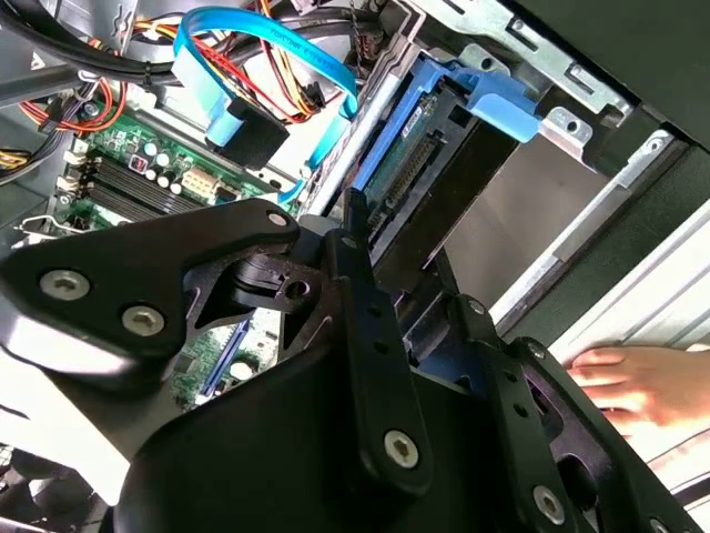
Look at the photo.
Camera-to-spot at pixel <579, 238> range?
It's 15cm away.
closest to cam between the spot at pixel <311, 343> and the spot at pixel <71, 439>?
The spot at pixel <71, 439> is the nearer one.
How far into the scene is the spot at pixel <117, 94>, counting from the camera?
It's about 27cm away.
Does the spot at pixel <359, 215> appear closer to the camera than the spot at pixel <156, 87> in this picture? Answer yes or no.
yes
